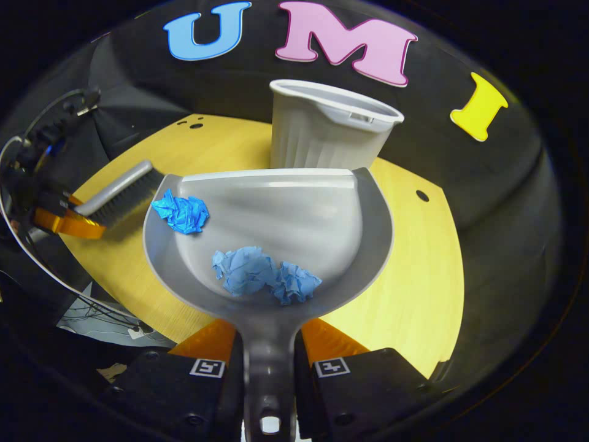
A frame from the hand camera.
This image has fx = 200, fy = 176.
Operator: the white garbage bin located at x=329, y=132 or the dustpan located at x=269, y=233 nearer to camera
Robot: The dustpan.
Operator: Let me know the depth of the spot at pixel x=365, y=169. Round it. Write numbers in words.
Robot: Seventeen centimetres.
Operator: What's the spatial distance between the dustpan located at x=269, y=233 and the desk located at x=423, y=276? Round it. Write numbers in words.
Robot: Thirty-five centimetres.
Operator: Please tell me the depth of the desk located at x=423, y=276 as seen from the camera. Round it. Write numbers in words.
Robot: Thirty-three centimetres.
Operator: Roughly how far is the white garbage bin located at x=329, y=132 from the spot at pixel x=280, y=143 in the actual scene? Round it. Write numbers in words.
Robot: Nine centimetres.
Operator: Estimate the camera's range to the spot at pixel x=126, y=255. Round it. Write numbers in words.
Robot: Twenty-five centimetres.
